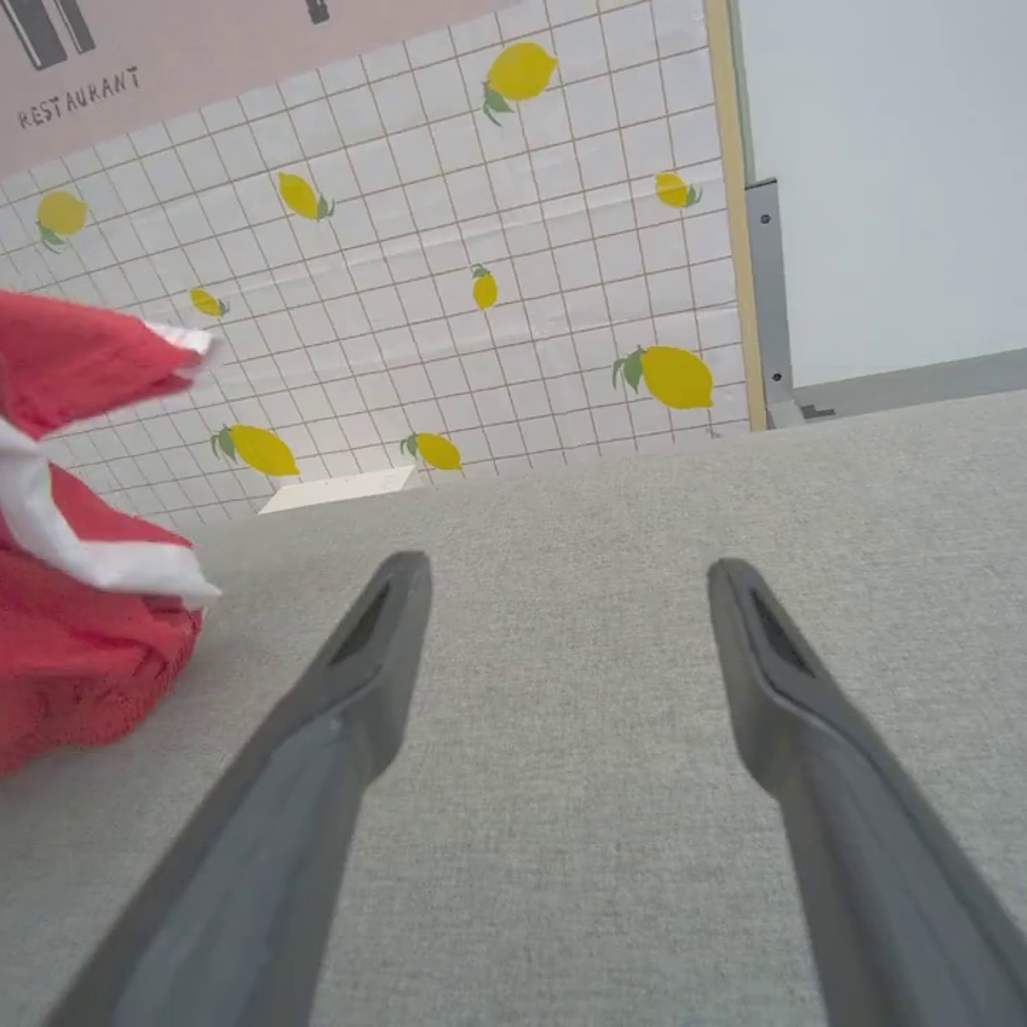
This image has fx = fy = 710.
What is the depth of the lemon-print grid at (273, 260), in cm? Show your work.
Physical size ≈ 46.9 cm
Endpoints: (246, 94), (310, 477)
Size in the image = √((310 - 246)² + (477 - 94)²) = 388 px
Depth = focal length · physical size / size in the image = 710 · 46.9 / 388 = 85.8 cm
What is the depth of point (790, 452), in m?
0.348
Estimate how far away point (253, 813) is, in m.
0.068
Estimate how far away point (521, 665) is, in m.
0.254
